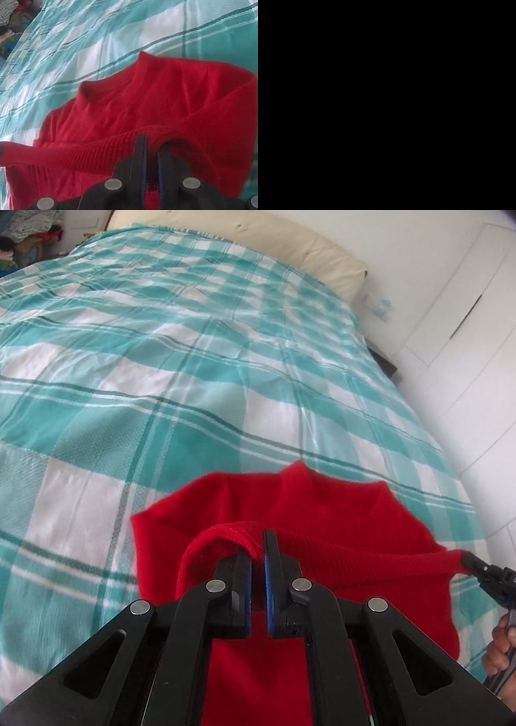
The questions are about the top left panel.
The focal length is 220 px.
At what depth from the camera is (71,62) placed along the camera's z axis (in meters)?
0.467

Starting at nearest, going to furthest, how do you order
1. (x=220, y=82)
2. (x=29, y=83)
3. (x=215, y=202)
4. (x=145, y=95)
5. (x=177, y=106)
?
(x=215, y=202) → (x=220, y=82) → (x=177, y=106) → (x=145, y=95) → (x=29, y=83)

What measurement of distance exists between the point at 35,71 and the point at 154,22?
48.7 centimetres

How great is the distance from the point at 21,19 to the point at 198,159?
8.164 feet

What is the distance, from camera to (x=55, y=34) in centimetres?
78.8

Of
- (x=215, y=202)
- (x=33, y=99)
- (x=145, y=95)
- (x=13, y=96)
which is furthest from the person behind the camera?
(x=13, y=96)

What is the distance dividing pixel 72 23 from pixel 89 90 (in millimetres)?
452

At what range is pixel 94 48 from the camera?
42.9 centimetres

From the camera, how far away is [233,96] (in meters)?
0.175

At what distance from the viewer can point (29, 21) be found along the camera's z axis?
7.043 feet

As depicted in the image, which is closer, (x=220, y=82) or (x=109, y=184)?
(x=109, y=184)

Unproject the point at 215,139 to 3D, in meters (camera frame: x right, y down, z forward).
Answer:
(0.073, 0.030, 0.176)

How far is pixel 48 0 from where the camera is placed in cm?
143.4

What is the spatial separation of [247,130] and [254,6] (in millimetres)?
154

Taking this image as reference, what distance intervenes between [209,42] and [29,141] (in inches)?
16.71

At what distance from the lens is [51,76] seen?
1.731 ft

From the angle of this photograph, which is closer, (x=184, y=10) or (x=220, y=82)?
(x=220, y=82)

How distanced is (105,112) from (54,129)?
0.132 metres

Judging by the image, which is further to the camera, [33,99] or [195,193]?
[33,99]

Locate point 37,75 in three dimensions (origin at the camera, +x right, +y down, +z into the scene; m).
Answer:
(-0.280, -0.084, 0.621)

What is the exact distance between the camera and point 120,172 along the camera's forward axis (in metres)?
0.093

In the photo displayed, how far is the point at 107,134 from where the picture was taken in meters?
0.285

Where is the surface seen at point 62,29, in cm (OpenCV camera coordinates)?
(-25.7, -27.8, 76.2)
